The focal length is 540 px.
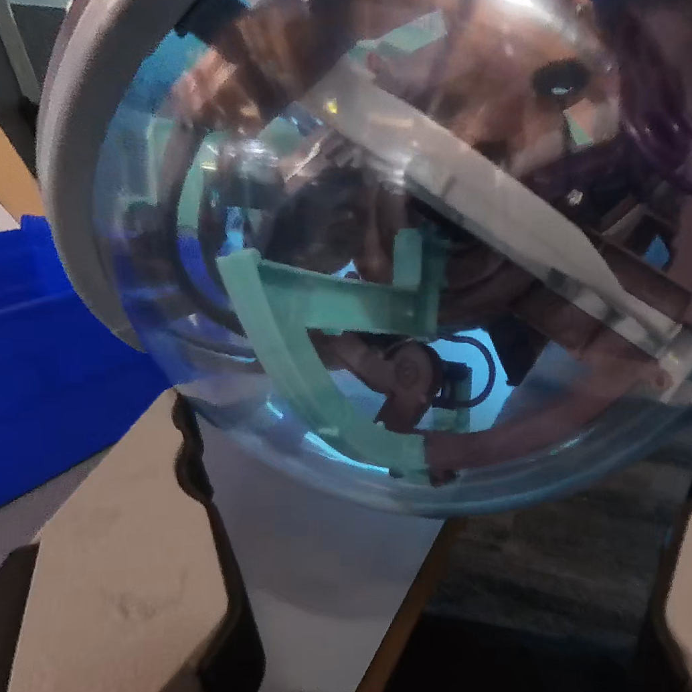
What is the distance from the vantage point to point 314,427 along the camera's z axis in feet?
0.350

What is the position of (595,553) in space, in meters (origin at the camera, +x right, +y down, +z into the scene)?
(0.623, 0.519, 1.175)

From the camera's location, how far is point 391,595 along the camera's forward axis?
23.4 centimetres

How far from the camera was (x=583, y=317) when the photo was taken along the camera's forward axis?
3.45 inches

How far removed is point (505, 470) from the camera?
10.7cm

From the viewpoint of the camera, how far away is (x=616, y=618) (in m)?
1.002

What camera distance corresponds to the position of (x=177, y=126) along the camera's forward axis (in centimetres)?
9.0

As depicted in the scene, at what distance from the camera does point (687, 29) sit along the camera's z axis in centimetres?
7.9

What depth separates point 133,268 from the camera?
0.344 ft

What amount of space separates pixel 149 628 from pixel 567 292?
0.078 metres

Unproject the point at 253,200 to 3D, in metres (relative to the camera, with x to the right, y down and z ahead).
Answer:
(-0.012, -0.021, 0.091)

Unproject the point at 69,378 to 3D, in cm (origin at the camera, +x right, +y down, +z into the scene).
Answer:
(-14.7, 2.4, 33.9)

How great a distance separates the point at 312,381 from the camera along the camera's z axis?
9.9 centimetres
